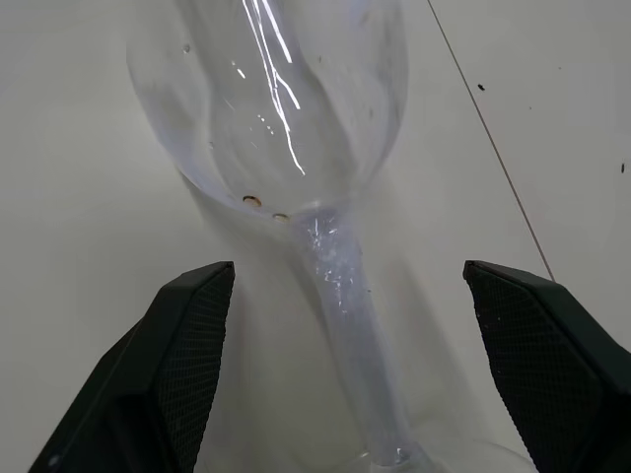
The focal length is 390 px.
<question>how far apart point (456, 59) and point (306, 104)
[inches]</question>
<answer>3.3 in</answer>
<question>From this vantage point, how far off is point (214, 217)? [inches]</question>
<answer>4.9 in</answer>
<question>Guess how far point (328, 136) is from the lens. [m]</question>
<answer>0.133 m</answer>
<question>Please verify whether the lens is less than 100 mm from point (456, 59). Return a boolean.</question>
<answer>false</answer>
